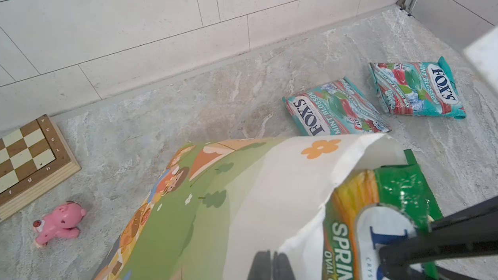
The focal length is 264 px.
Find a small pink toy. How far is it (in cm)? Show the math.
Pixel: (59, 224)
Edge pixels: (56, 208), (64, 237)
Apparent size = sqrt((64 - 56)^2 + (237 - 208)^2) = 30 px
Physical size ≈ 4.0 cm
Distance from the camera = focal length * physical size / apparent size = 264 * 4.0 / 30 = 35.2 cm
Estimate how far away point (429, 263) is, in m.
0.143
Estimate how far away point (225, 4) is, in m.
0.529
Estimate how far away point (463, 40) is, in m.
0.646
